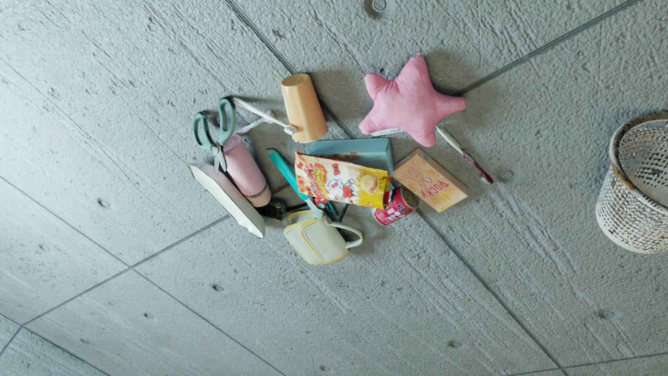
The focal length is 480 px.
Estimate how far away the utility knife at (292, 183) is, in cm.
112.1
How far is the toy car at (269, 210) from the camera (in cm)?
121.4
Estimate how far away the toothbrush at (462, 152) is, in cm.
98.9
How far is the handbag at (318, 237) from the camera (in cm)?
120.7
